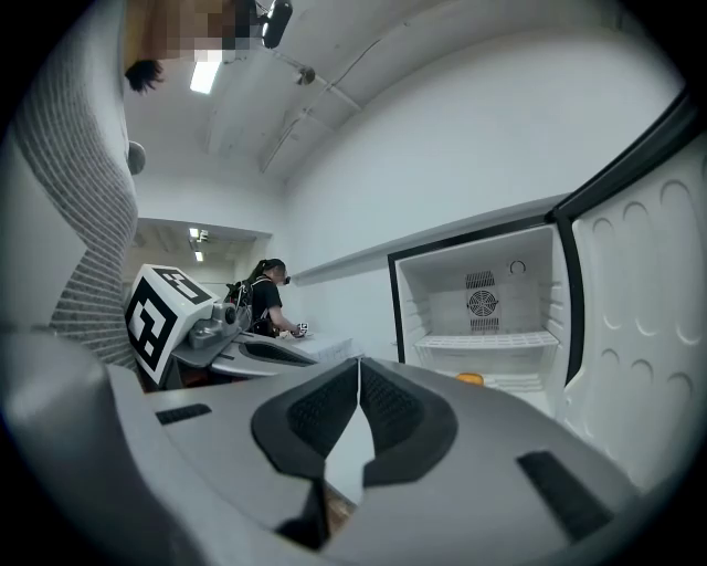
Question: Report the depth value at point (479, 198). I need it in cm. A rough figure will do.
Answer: Approx. 75 cm

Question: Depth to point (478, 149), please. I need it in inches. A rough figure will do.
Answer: Approx. 28 in

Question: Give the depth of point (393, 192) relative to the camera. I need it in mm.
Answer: Approx. 1136 mm

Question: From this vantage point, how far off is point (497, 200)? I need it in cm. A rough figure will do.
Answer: Approx. 69 cm

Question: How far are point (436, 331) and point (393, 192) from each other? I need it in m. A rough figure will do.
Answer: Approx. 1.02 m

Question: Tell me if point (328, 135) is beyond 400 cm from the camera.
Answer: No

